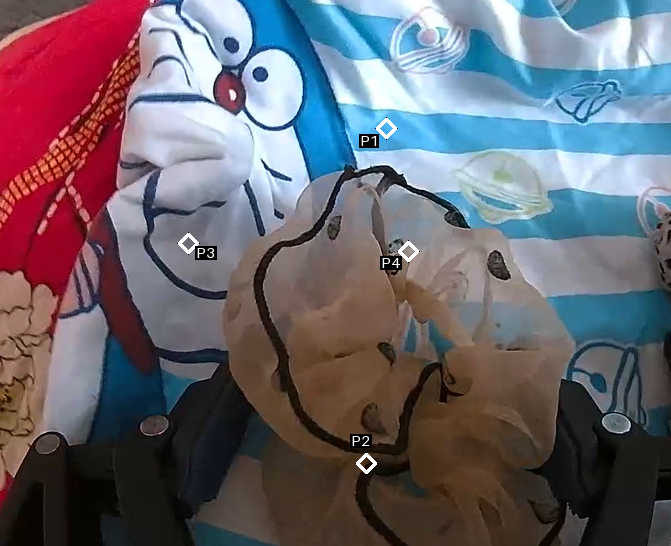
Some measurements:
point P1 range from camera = 16.8 centimeters.
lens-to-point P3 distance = 12.4 centimeters.
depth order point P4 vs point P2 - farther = Point P4.
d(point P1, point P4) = 9.1 centimeters.
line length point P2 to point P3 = 8.6 centimeters.
